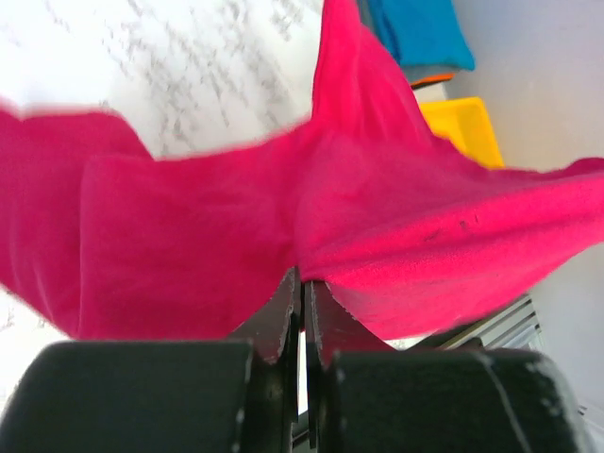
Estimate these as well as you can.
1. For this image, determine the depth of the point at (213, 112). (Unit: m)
0.533 metres
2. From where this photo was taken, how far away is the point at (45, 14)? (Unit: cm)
44.6 centimetres
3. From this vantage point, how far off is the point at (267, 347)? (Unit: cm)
7.2 centimetres
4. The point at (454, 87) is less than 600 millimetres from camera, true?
no
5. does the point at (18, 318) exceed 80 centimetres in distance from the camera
no
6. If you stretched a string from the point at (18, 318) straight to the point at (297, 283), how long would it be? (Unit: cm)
41.3 centimetres
